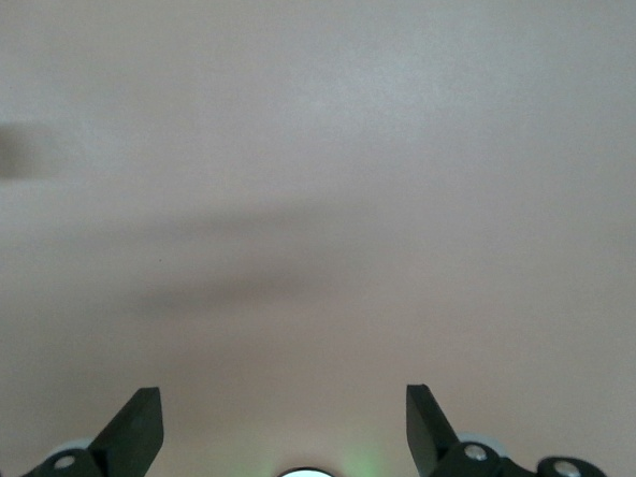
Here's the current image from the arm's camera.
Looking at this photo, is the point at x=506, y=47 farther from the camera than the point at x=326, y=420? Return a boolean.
false
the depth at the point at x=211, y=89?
0.569 m
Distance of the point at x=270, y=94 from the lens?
0.569 m
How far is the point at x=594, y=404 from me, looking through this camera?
0.671 m
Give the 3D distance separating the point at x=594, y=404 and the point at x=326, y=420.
0.436 m
